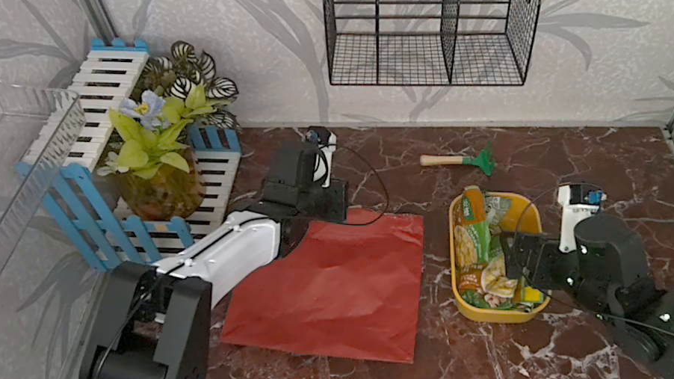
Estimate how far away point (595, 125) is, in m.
1.278
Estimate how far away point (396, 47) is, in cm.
111.0
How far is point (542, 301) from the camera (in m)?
0.885
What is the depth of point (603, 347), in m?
0.916
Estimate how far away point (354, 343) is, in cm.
89.2
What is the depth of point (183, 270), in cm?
52.7
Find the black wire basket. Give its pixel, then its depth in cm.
(389, 19), 106.1 cm
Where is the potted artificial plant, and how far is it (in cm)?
(158, 159), 85.0 cm
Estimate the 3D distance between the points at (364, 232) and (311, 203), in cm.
20.4
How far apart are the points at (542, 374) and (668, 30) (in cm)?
71.5
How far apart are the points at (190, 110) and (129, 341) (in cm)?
50.0
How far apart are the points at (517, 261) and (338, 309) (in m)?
0.350
